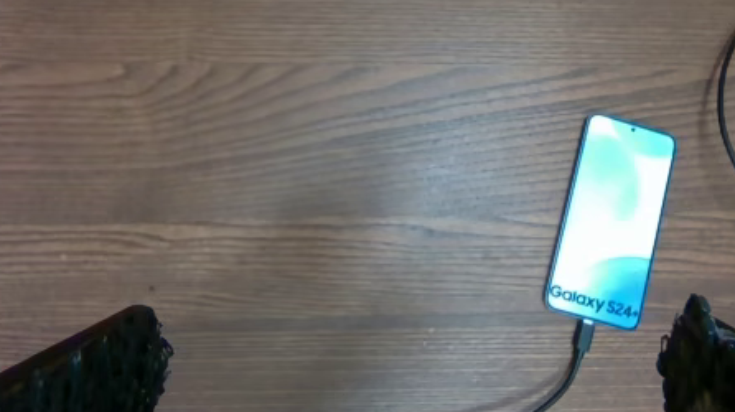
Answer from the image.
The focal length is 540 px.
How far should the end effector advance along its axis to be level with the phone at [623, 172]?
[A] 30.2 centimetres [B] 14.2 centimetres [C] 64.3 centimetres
[A]
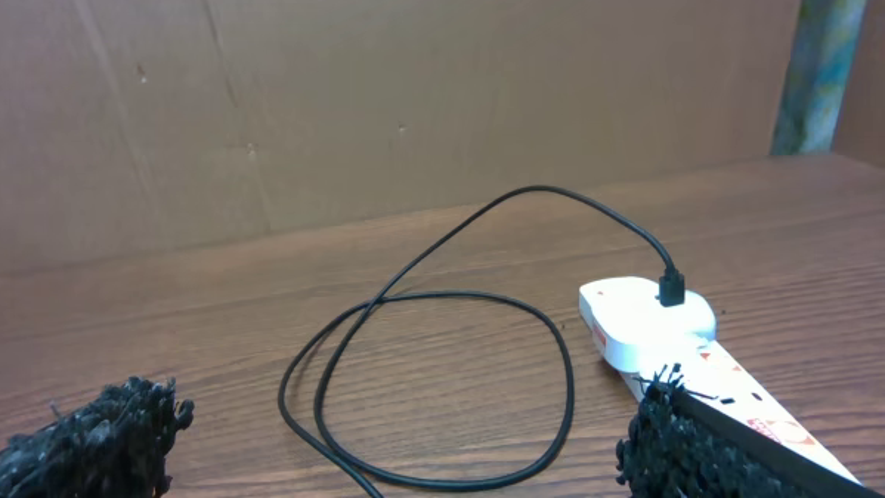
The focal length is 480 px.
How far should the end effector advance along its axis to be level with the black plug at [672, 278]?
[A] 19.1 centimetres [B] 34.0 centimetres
[A]
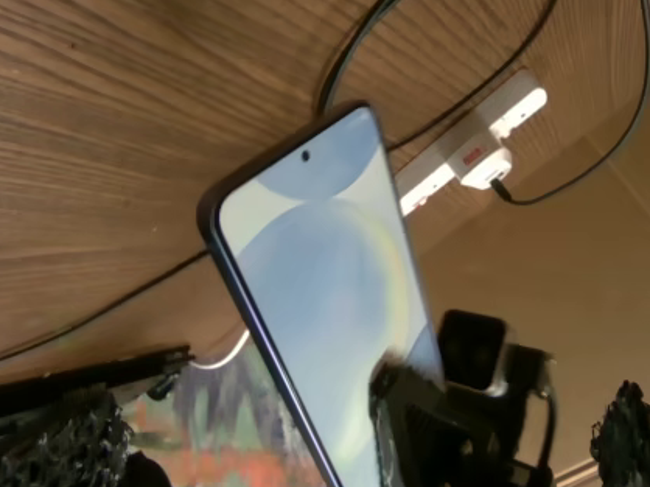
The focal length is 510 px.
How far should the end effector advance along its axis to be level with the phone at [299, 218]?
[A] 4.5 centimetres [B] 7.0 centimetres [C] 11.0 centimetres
[B]
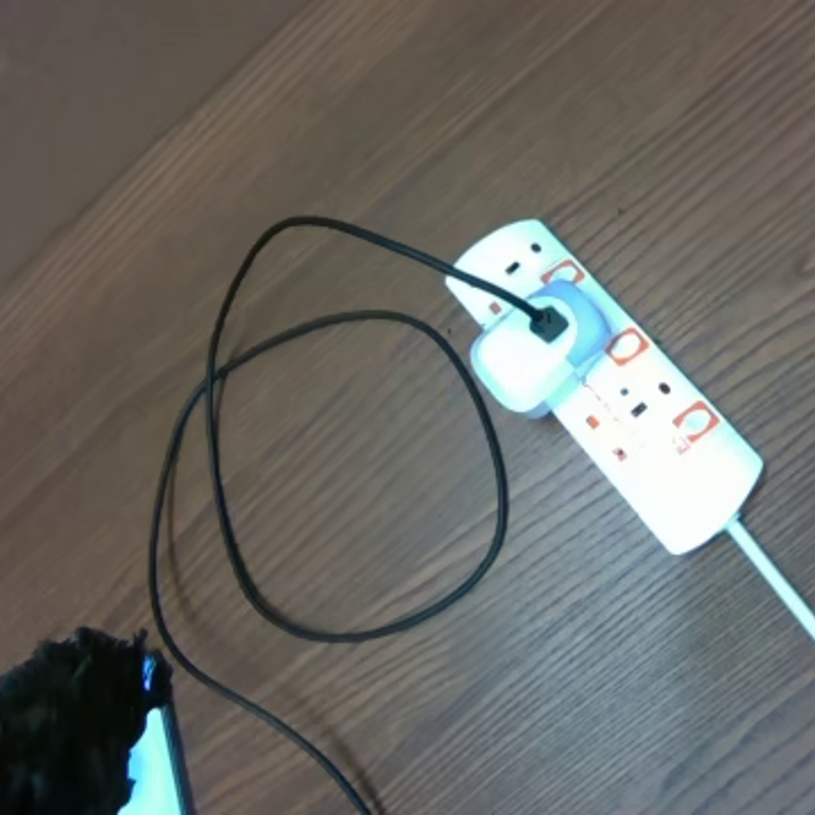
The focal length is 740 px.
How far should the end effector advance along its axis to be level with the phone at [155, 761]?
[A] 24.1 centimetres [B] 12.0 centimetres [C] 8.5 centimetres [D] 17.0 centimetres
[A]
